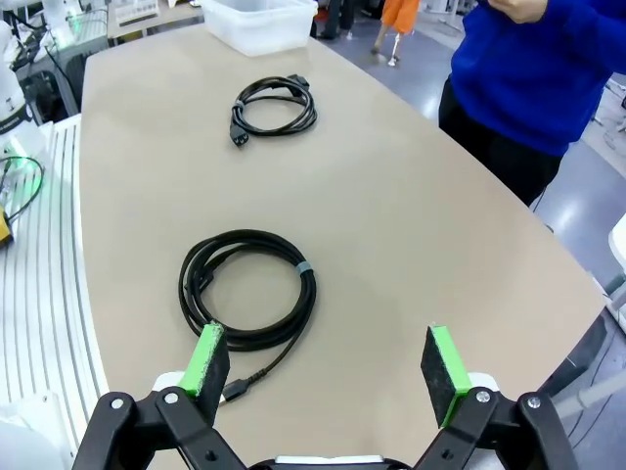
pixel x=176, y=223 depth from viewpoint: 0.42 m
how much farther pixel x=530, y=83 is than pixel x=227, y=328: 0.24 m
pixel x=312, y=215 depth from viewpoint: 0.44 m
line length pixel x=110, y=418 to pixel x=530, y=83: 0.78 m
